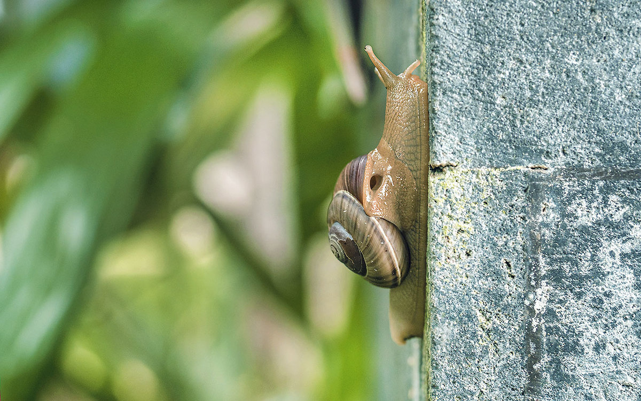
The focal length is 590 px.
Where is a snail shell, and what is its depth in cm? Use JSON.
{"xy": [364, 233], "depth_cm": 10.2}
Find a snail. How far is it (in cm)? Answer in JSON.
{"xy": [388, 205], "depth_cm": 10.4}
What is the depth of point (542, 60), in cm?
8.8
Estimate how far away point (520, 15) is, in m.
0.088
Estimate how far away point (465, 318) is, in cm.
9.1
